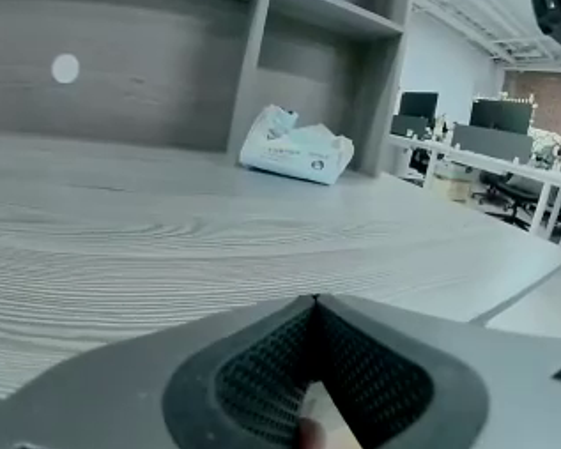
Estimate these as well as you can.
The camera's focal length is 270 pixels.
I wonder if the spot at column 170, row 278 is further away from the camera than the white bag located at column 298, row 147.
No.
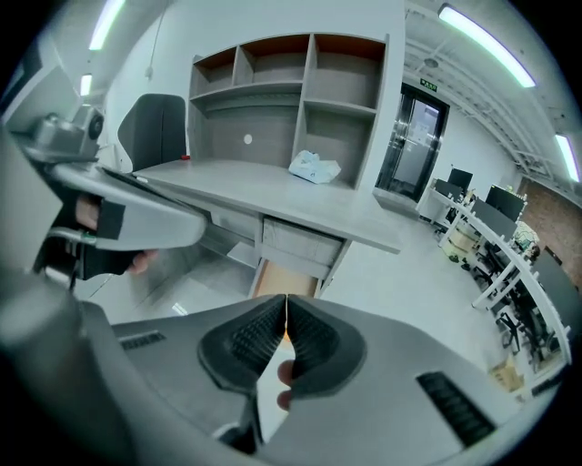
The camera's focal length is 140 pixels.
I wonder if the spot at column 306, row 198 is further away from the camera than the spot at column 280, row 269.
No.
